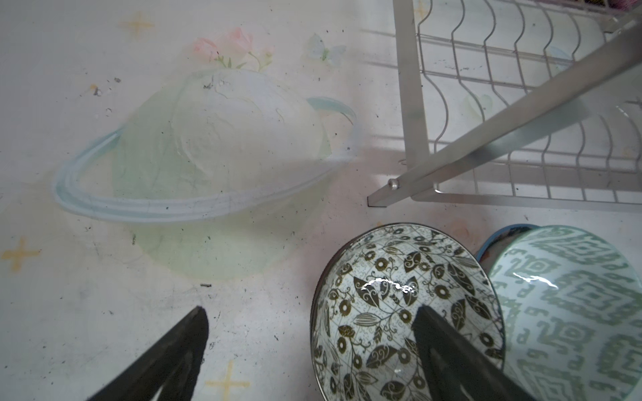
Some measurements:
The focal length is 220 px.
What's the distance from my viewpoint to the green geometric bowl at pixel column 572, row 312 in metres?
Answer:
~0.186 metres.
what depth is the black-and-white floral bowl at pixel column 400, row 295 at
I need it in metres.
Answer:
~0.180 metres.
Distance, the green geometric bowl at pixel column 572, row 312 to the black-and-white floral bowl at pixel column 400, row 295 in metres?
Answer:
~0.146 metres.
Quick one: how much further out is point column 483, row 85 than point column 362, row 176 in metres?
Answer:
~0.044 metres.
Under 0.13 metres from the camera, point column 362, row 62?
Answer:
No.
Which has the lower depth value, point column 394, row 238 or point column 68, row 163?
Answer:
Point column 394, row 238.
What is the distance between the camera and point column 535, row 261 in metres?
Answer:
~0.200 metres.
